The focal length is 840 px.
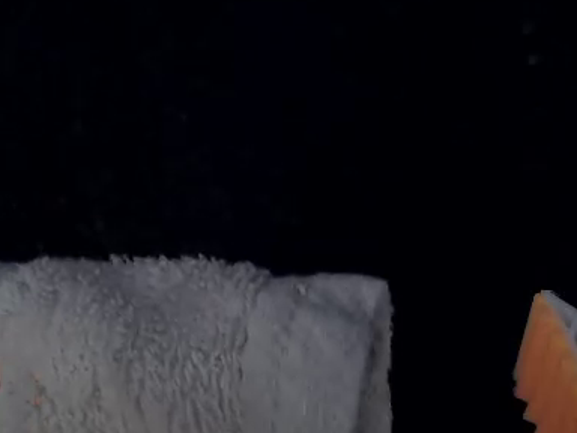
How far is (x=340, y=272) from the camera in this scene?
14.8cm

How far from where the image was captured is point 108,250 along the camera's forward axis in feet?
0.53

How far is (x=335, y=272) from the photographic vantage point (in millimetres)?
148

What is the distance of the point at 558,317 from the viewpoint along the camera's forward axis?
12.3 centimetres

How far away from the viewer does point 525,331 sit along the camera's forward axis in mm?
141
